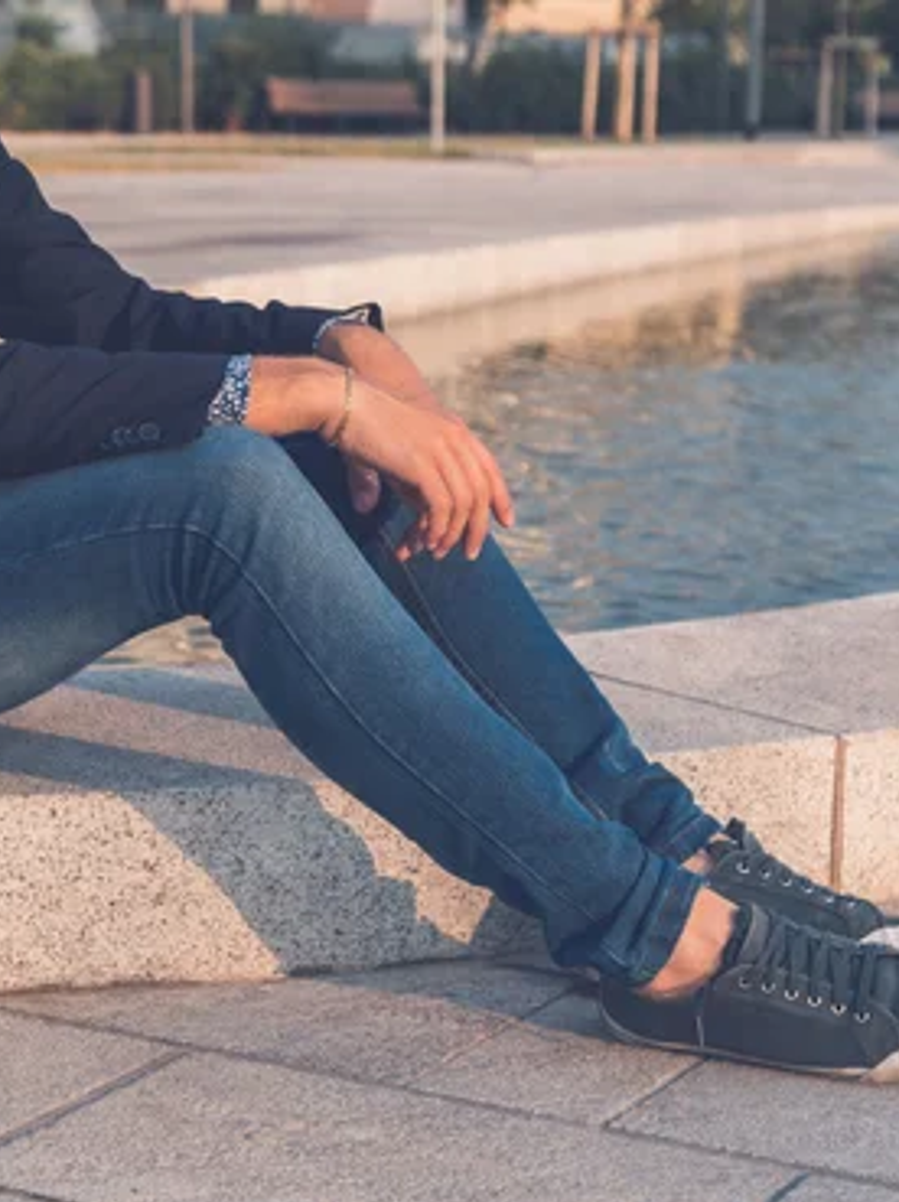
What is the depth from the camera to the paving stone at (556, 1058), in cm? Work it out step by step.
Edges: (421, 1086), (690, 1060)
Real size parallel to the image plane ≈ 36.5 cm
Size in the image = √((690 - 421)² + (1086 - 1060)²) = 270 px
Focal length ≈ 2750 px
Depth = focal length × real size / size in the image = 2750 × 36.5 / 270 = 371.8 cm
